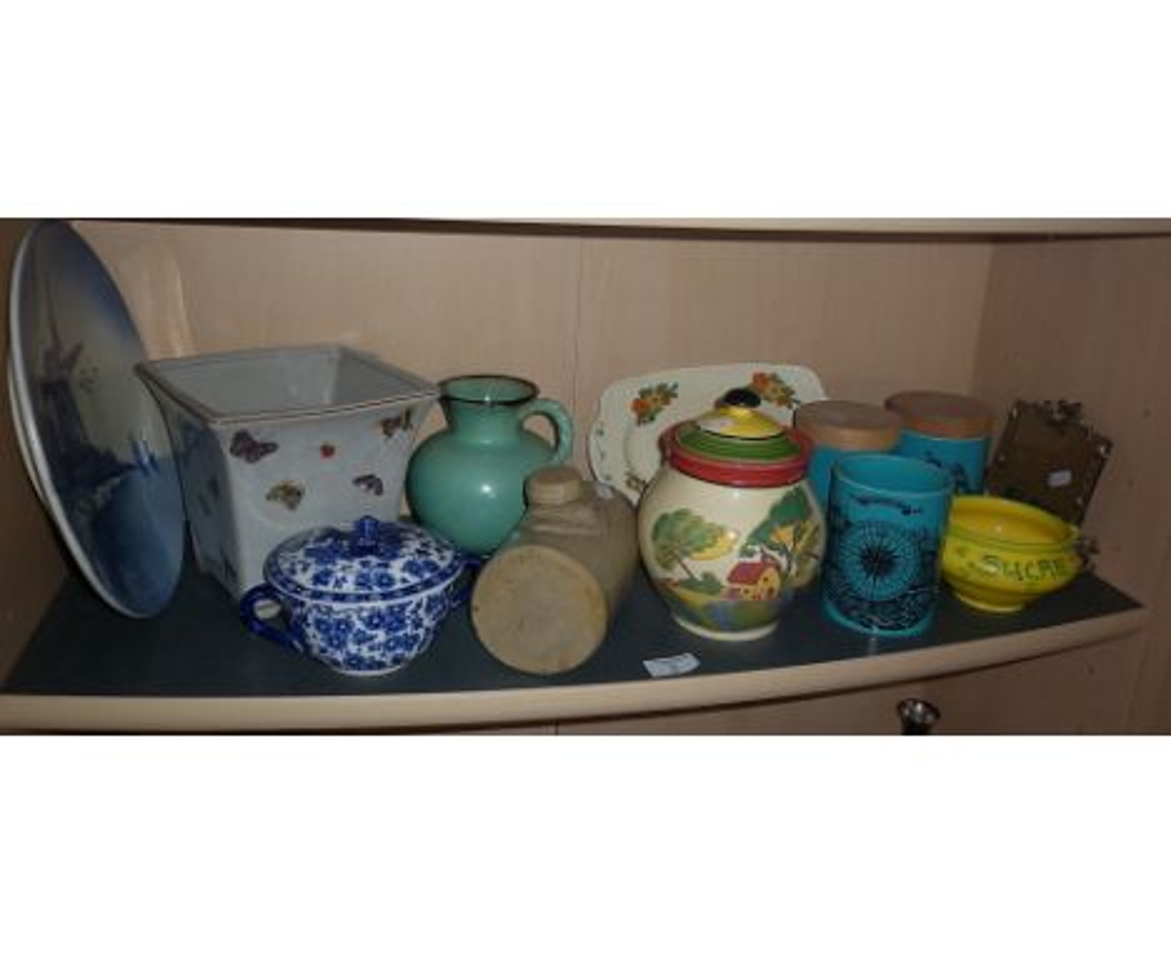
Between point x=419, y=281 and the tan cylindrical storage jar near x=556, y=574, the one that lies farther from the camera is point x=419, y=281.
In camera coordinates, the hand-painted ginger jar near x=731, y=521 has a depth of 113.5 cm.
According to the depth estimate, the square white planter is 112.9 cm from the camera.
